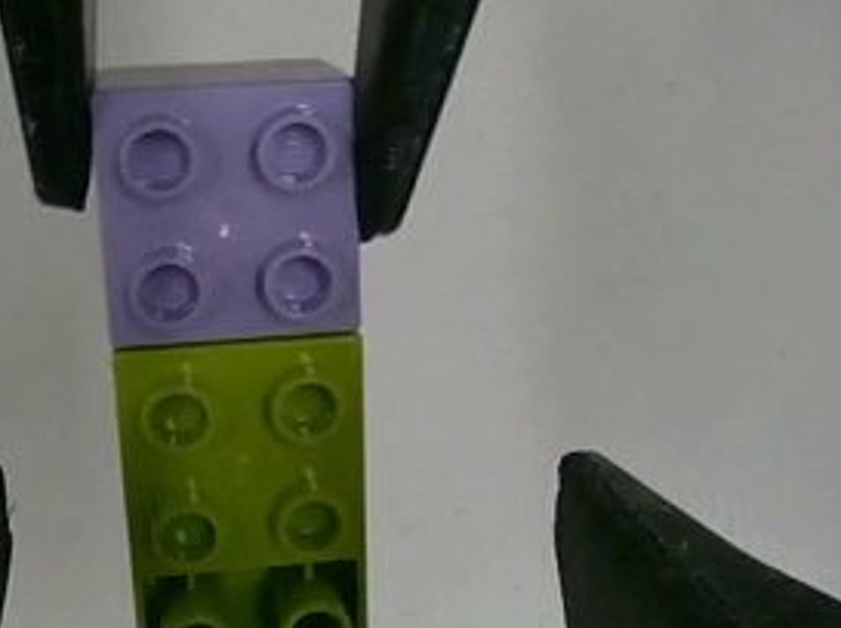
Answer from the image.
the purple brick seen at (226, 180) how wide
Report lengths in mm. Roughly is fine.
30 millimeters.
So how far away from us is the purple brick seen at (226, 180) in this picture in mm? Roughly is fine.
147 millimeters.
Estimate depth: the green lego brick seen at (244, 429). Report lengths in mm. Roughly is fine.
154 millimeters.
